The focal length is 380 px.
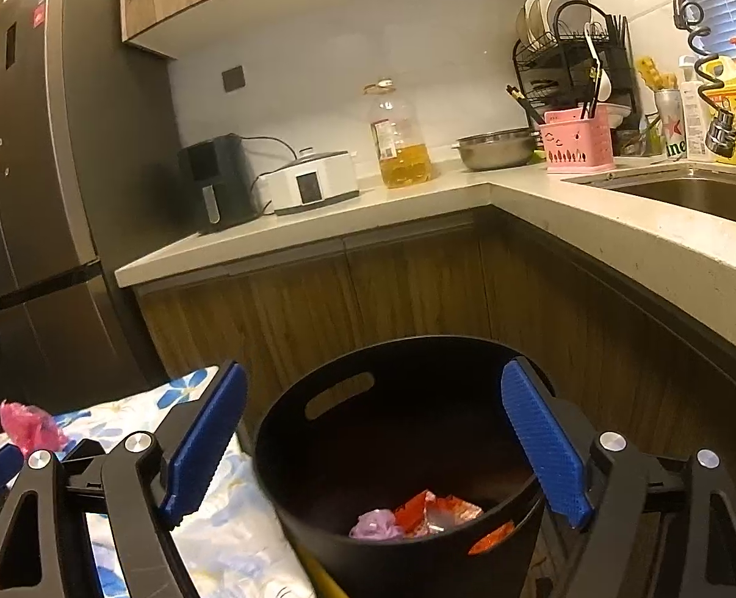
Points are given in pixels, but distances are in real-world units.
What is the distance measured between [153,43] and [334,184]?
0.873 meters

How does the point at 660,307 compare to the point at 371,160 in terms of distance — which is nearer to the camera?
the point at 660,307

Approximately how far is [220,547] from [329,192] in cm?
93.4

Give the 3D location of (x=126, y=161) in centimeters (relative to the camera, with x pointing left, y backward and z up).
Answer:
(75.3, -93.6, 40.9)

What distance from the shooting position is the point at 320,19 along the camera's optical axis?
1.101 m

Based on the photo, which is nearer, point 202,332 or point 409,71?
point 202,332

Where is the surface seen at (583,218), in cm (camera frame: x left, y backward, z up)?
(-22.6, -34.4, 8.1)

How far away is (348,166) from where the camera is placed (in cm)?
105.8

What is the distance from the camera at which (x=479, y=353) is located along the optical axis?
33.0 cm

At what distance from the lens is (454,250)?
2.691ft

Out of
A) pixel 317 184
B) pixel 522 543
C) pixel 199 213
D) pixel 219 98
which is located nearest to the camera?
pixel 522 543

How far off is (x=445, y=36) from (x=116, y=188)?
4.003 feet

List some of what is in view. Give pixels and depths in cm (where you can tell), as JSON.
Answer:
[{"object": "pale purple scrap", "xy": [375, 525], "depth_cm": 35.9}, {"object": "dish rack", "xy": [570, 46], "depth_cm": 78.4}, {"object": "sink", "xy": [705, 193]}, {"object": "grey fridge", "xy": [39, 162]}, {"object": "red-and-silver wrapper", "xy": [436, 513], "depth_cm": 37.1}, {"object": "pale L-shaped worktop", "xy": [649, 235], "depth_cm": 22.8}]

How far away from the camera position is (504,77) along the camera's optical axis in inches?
44.99

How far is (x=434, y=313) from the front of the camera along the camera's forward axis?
876 millimetres

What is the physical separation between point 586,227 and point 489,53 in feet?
3.766

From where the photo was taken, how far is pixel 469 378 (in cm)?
34.7

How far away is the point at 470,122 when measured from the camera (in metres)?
1.214
